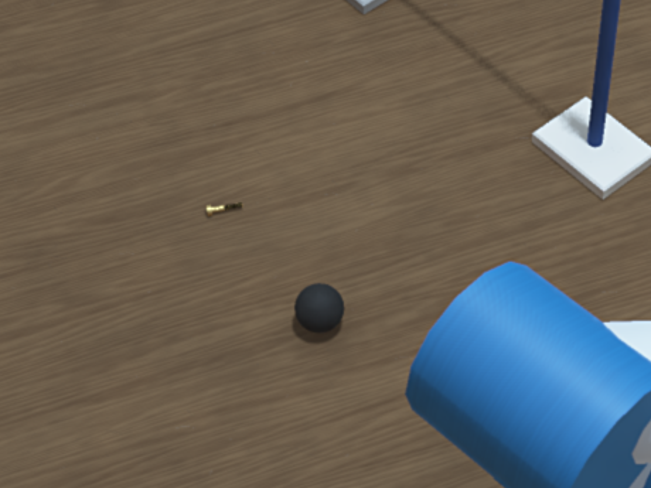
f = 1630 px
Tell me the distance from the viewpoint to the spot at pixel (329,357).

130 cm

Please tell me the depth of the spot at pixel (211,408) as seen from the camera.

128 cm

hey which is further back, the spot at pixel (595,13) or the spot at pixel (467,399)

The spot at pixel (595,13)

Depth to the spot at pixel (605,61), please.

132 cm

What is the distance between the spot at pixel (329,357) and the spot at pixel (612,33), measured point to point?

34 cm

